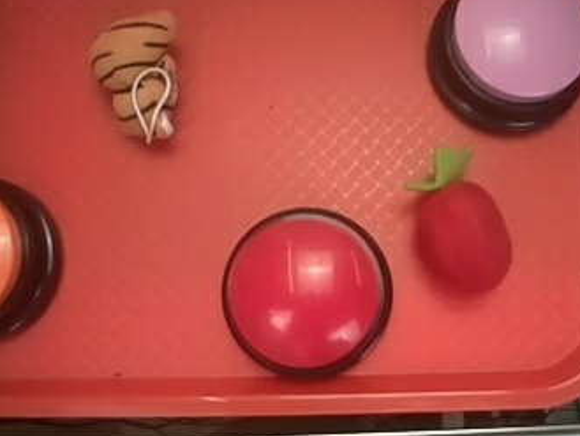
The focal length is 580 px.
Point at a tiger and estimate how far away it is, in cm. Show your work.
Position in the image: (140, 69)
Edges: (132, 17), (135, 139)
Size in the image = sqrt((135 - 132)^2 + (139 - 17)^2) = 122 px
Actual size: about 5.7 cm
Depth = focal length * actual size / size in the image = 580 * 5.7 / 122 = 27.1 cm
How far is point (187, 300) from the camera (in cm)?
30.0
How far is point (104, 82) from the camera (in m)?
0.28
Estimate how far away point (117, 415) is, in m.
0.29
